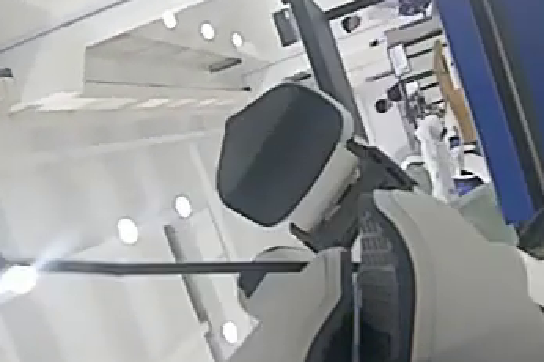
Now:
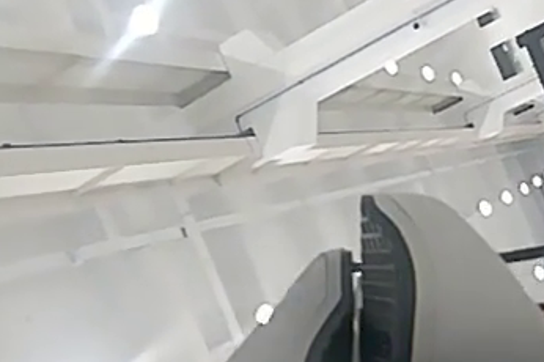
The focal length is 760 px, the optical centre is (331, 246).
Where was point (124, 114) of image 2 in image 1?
out of view
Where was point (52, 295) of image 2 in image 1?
out of view
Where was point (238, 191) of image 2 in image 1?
out of view
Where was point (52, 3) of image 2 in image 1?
out of view
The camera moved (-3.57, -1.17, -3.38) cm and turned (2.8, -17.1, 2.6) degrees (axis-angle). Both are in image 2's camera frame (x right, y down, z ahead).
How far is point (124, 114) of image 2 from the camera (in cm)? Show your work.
Match in image 1: out of view, so can't triangulate
Estimated depth: about 512.5 cm
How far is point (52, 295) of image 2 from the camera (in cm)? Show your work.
Match in image 1: out of view, so can't triangulate
Estimated depth: about 453.0 cm
